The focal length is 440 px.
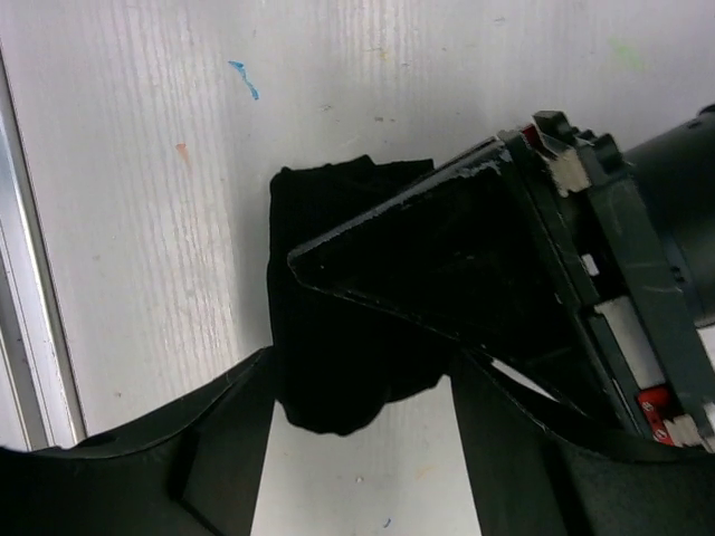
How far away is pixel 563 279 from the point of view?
4.32 inches

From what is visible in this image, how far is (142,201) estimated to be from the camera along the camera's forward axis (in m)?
0.169

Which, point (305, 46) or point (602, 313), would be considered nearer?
point (602, 313)

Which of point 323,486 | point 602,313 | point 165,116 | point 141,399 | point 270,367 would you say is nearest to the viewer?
point 602,313

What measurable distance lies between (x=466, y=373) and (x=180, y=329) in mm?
119

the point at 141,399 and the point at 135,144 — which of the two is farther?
the point at 141,399

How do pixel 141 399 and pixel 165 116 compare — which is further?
pixel 141 399

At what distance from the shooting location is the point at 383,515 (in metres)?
0.218

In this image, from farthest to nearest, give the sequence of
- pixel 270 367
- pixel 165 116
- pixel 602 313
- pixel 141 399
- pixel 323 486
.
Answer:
pixel 323 486 > pixel 141 399 > pixel 165 116 > pixel 270 367 > pixel 602 313

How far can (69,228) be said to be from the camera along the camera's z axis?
6.58 inches

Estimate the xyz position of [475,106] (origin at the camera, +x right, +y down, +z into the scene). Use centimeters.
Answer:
(4.6, -7.1, 18.3)

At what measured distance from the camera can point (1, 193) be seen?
15.9cm

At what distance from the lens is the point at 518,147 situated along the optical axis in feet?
0.338

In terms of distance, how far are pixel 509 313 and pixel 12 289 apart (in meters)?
0.182

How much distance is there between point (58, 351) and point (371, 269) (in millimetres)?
134

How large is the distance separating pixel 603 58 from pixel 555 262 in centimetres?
13.2

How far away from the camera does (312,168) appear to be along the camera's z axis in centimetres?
17.7

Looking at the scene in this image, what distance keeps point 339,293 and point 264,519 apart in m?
0.131

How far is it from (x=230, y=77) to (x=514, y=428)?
154 millimetres

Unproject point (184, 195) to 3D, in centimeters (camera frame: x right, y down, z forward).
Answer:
(-7.1, -3.1, 17.2)

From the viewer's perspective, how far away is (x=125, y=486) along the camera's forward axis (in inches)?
2.16

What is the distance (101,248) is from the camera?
6.71 inches

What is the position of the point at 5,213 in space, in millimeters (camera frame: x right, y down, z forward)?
(-134, -23, 161)
